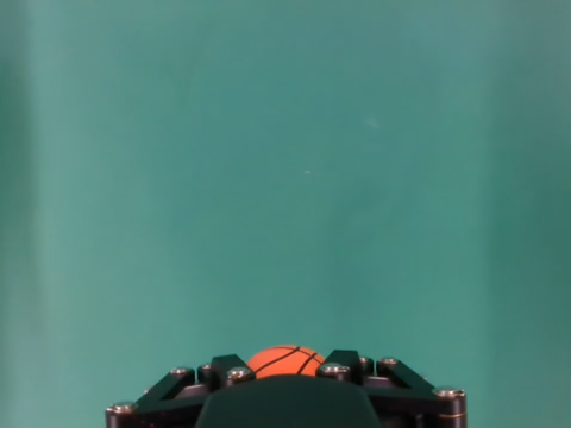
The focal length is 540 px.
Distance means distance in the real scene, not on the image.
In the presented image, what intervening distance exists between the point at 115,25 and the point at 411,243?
290mm

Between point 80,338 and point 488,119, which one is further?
point 80,338

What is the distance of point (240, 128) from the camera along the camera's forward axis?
42.8cm

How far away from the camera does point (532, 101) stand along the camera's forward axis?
406mm

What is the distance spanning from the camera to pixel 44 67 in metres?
0.439

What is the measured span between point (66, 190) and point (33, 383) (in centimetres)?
16.9

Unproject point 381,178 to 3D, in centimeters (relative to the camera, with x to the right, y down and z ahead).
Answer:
(7.5, -2.8, 42.2)

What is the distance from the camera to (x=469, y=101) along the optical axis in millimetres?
410

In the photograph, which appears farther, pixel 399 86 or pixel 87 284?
pixel 87 284

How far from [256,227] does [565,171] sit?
0.242 metres

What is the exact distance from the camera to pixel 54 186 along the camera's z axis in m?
0.447

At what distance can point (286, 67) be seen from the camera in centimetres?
42.0

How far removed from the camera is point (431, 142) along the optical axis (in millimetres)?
415

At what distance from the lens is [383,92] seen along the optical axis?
41.5 centimetres

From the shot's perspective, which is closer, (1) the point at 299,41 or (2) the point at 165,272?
(1) the point at 299,41

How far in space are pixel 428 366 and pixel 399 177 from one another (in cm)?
15.5

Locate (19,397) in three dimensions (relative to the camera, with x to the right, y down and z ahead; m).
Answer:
(-0.229, 0.159, 0.466)

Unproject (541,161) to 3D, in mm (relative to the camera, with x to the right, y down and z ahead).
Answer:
(195, -40, 409)

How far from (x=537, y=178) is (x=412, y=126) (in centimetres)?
10.3

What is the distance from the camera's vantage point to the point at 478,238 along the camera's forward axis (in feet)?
1.375

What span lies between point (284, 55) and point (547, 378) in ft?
1.078
